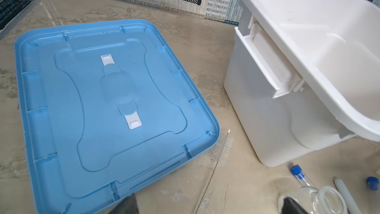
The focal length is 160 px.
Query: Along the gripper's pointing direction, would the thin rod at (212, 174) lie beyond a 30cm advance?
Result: No.
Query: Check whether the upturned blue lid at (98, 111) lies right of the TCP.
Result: No.
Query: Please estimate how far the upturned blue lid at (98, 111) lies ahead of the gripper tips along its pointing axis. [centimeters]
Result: 17.2cm.
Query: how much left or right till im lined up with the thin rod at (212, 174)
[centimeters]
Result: Right: 0.7cm.
